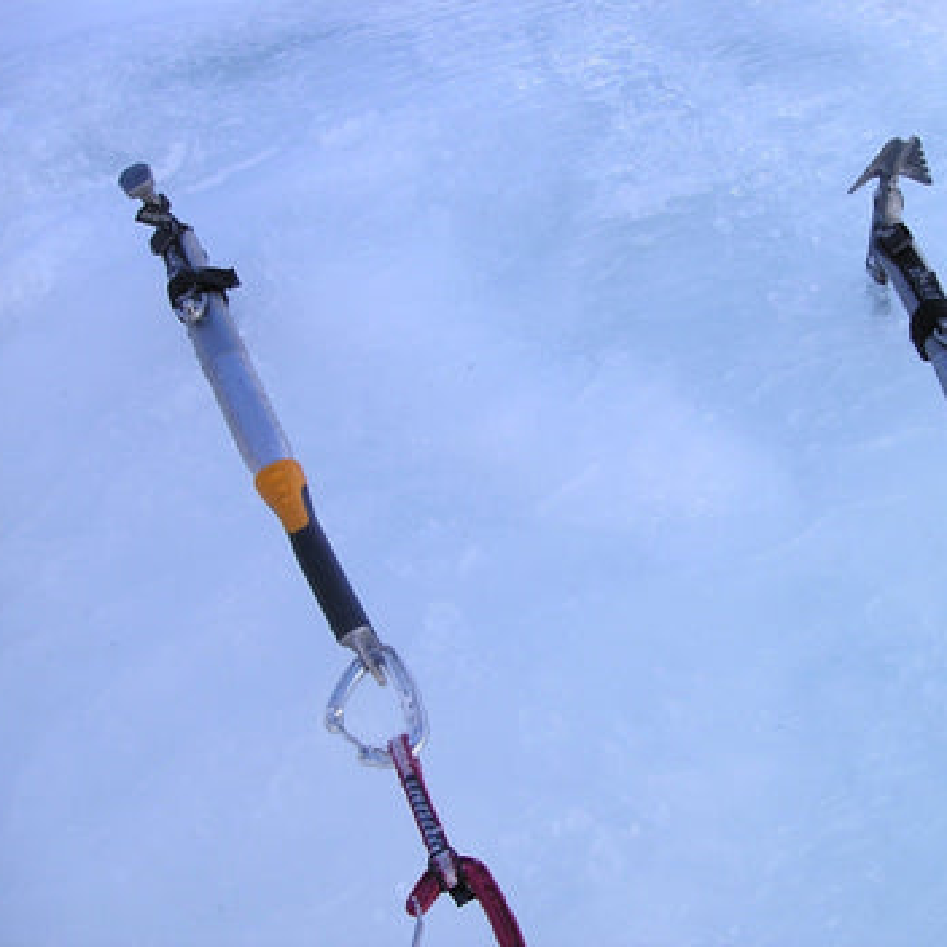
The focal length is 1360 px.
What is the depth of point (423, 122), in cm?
152.0
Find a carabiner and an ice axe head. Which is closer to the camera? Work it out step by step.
Carabiner: at (404, 706), depth: about 94.2 cm
Ice axe head: at (897, 165), depth: about 118.1 cm
Compare the depths: 94.2 < 118.1
Answer: carabiner
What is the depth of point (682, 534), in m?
1.232
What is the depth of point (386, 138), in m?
1.509
